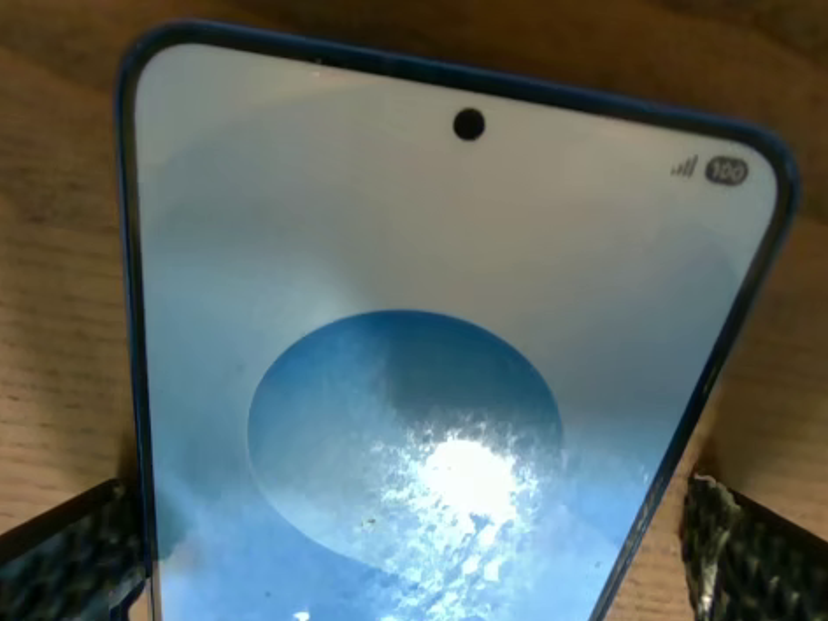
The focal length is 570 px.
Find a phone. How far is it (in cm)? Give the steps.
Location: (449, 248)
Edges: (130, 327), (739, 327)
Span in pixels = 739 − 130 = 609 px
Physical span ≈ 7.7 cm
Distance = focal length × physical span ÷ span in pixels = 570 × 7.7 ÷ 609 = 7.2 cm
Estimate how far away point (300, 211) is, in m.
0.064
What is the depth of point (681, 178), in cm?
6.2
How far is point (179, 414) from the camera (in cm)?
7.8
